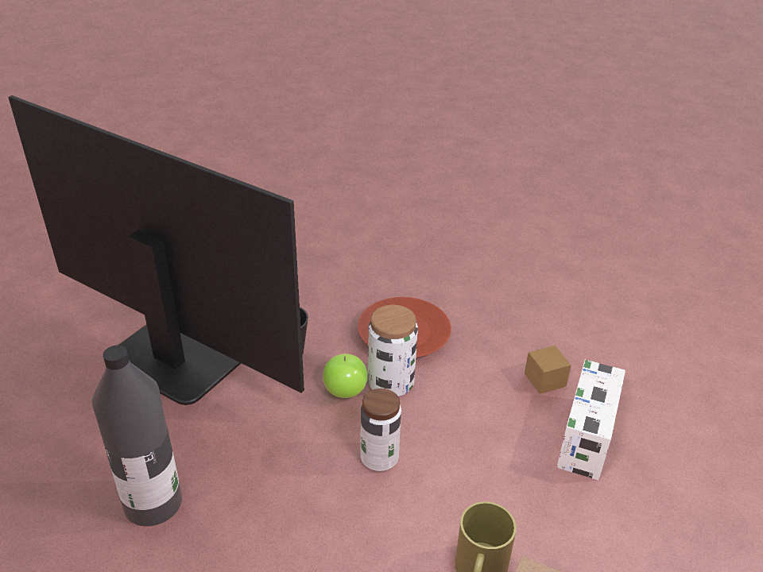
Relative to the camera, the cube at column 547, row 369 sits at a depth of 1.37 m.
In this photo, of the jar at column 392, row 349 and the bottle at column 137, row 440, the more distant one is the jar.
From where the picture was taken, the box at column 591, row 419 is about 1.22 m away.
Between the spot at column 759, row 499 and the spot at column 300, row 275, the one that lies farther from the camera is the spot at column 300, row 275.
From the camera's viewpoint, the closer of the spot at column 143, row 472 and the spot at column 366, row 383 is the spot at column 143, row 472.
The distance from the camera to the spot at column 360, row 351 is 1.48 m.
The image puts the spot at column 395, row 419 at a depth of 1.19 m.
